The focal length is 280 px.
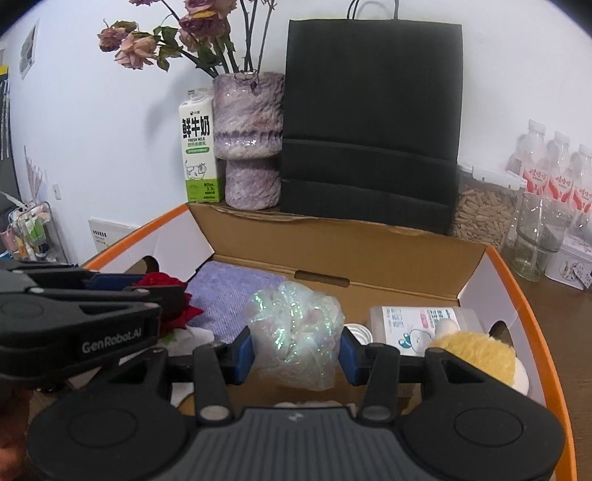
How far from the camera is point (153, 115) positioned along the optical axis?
580mm

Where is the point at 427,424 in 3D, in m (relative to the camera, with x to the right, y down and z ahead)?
(0.029, 0.034, 0.048)

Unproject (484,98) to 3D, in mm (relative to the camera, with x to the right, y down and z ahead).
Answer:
(315, -283, 317)

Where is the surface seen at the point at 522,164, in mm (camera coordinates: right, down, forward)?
(359, -163, 303)

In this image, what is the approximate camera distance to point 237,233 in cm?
30.0

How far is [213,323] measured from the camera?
0.228m

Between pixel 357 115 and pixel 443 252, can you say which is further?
pixel 357 115

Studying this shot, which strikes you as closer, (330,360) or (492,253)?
(330,360)

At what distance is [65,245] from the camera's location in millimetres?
1219

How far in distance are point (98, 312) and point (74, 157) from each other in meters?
1.210

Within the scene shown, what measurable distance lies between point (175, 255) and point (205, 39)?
1.231 ft

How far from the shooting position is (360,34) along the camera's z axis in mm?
269

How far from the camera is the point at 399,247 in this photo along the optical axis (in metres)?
0.249

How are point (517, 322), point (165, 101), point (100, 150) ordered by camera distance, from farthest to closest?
1. point (100, 150)
2. point (165, 101)
3. point (517, 322)

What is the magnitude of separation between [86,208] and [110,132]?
1.445 feet

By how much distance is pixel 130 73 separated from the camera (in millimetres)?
534

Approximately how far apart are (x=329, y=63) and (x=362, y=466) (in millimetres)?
420

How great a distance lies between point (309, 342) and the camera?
118mm

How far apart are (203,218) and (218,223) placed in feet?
0.069

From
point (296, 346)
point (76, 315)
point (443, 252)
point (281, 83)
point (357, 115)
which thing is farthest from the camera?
point (281, 83)

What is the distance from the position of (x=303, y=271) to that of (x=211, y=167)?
320 millimetres

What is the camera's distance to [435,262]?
243 mm

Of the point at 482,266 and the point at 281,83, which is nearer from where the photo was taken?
the point at 482,266
